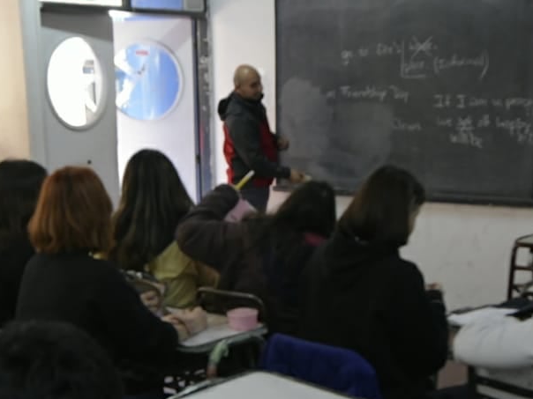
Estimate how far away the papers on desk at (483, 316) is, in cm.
250.6
